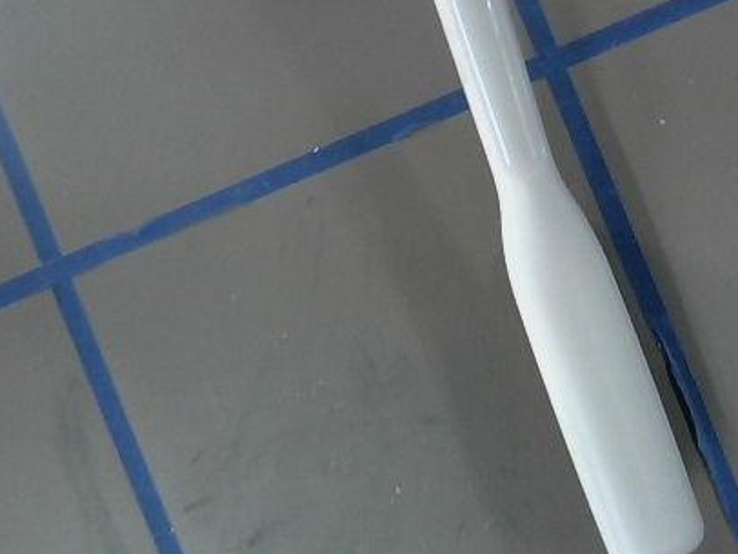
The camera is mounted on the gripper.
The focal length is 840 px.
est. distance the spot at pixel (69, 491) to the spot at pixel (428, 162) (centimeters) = 21.6
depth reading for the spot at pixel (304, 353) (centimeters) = 37.4
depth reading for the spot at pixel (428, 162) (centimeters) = 36.8
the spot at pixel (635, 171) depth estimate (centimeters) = 35.6
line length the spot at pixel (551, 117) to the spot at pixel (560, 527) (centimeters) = 17.9
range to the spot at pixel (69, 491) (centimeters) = 38.7
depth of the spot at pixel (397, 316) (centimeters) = 36.9
